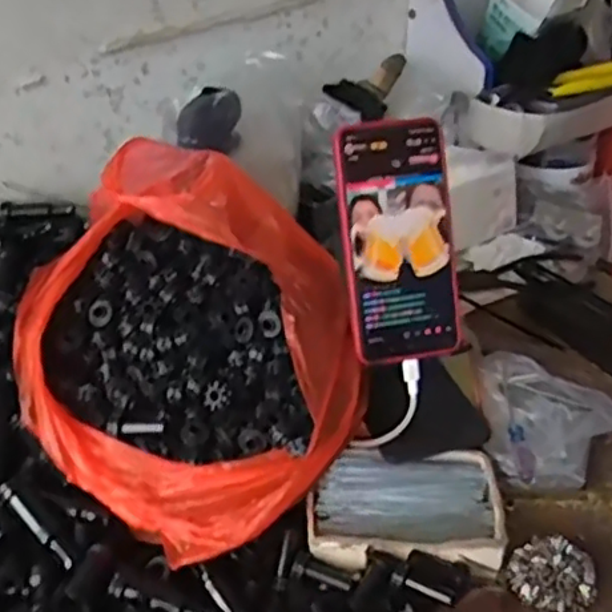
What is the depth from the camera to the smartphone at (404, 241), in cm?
50.7
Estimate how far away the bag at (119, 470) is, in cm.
50.8
